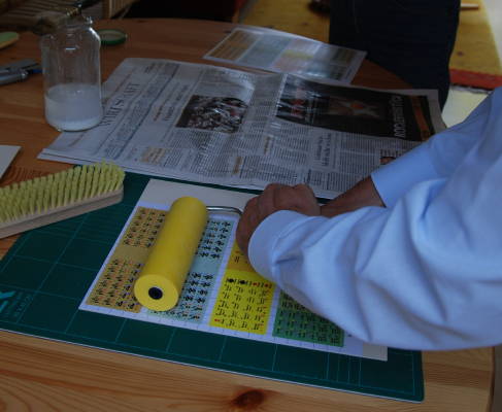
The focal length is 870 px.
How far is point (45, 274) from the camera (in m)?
1.082
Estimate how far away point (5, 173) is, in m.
1.255
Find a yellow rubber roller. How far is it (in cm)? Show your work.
Position in the image: (171, 254)
Edges: (149, 308), (195, 198)
Size in the image = √((195 − 149)² + (308 − 198)²) = 119 px
Real size ≈ 14.4 cm
Depth = focal length × real size / size in the image = 870 × 14.4 / 119 = 105.3 cm
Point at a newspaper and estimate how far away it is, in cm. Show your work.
Position in the image: (246, 127)
Edges: (45, 148), (438, 130)
Size in the image = √((438 − 45)² + (148 − 130)²) = 393 px
Real size ≈ 64.2 cm
Depth = focal length × real size / size in the image = 870 × 64.2 / 393 = 142.1 cm
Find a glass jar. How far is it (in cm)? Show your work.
Position in the image: (72, 75)
Edges: (71, 19), (73, 130)
Size in the image = √((73 − 71)² + (130 − 19)²) = 111 px
Real size ≈ 18.2 cm
Depth = focal length × real size / size in the image = 870 × 18.2 / 111 = 142.6 cm
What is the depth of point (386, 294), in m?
0.923
